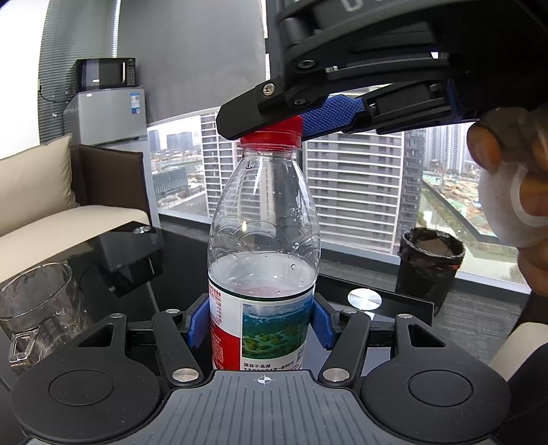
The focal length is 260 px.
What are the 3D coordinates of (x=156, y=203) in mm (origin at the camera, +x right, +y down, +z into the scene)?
(-740, -261, 1690)

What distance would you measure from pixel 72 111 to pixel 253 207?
176.5 cm

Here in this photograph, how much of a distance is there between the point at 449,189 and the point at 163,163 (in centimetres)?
168.3

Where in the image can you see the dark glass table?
(185, 250)

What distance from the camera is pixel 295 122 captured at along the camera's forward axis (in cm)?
11.5

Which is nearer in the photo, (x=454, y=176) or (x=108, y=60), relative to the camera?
(x=454, y=176)

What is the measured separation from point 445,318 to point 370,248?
51.4cm

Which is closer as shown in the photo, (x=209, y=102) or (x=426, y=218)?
(x=426, y=218)

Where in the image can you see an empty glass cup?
(34,305)

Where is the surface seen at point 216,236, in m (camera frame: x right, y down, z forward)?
(-0.020, -0.002, 0.110)

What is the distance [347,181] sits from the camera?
1.14 metres

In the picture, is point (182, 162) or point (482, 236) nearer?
point (482, 236)

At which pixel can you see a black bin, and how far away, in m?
[430, 264], 0.718 m

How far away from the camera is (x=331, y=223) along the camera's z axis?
1.27m

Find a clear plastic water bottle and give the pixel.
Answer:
(262, 240)

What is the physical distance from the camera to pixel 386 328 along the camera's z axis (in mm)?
86

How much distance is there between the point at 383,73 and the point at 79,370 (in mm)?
136

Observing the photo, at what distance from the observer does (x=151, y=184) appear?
161.0 cm

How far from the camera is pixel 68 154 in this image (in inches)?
37.60

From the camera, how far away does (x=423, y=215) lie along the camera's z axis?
3.225 ft

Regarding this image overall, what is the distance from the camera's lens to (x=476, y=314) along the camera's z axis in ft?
2.49

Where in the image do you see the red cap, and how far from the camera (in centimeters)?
(271, 135), 11.5 centimeters
